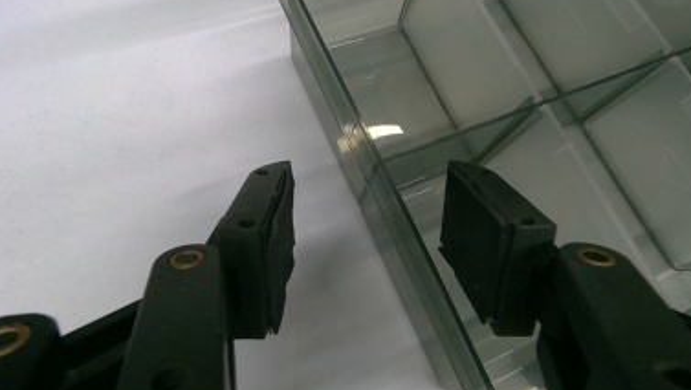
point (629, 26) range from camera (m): 0.12
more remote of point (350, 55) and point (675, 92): point (350, 55)
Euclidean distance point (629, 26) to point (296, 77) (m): 0.11
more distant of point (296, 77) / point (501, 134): point (296, 77)
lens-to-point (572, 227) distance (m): 0.12
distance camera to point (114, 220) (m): 0.12
